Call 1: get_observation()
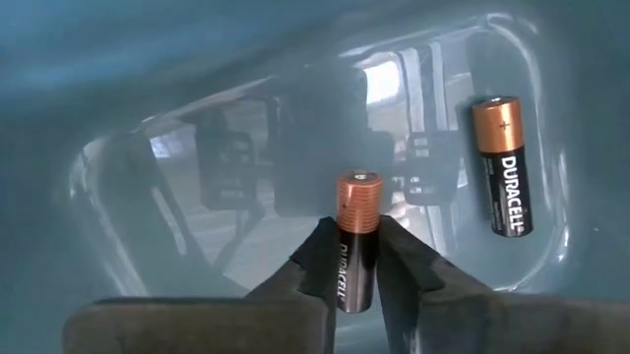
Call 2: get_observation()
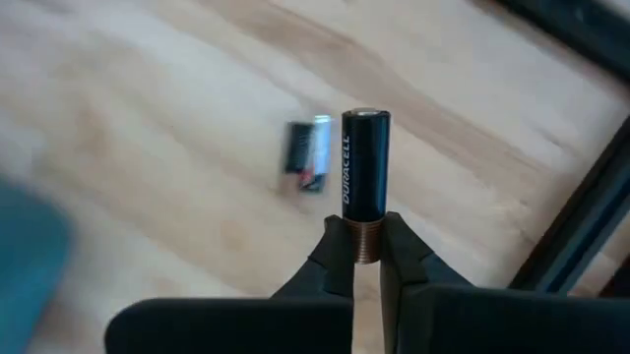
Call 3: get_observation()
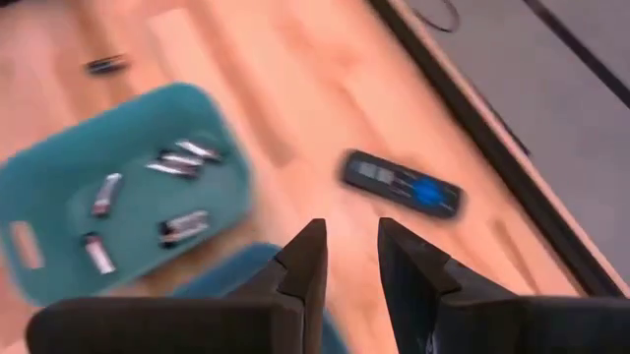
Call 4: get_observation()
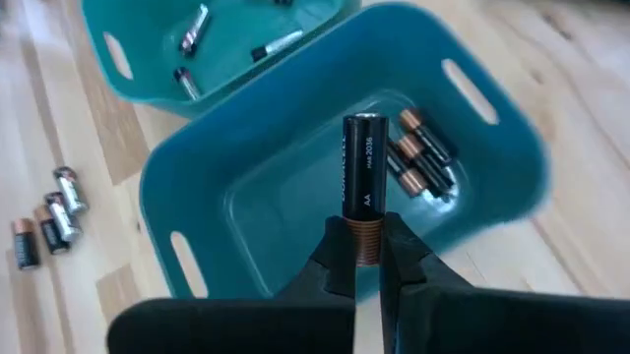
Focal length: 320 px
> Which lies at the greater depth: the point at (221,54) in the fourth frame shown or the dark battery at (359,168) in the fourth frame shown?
point at (221,54) in the fourth frame shown
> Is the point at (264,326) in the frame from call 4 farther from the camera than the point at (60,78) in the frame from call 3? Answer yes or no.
no
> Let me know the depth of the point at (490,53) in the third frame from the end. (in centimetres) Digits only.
19.5
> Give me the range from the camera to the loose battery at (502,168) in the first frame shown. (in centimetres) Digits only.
10.6
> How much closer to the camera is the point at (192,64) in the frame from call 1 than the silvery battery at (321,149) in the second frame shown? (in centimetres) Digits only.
9.1
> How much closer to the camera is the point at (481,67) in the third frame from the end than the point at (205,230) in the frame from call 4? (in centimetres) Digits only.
3.5
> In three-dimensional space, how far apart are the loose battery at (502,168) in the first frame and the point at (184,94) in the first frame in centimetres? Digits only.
10.9
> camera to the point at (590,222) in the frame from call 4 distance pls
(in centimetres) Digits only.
20.5
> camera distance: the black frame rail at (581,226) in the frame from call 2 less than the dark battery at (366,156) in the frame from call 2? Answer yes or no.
no
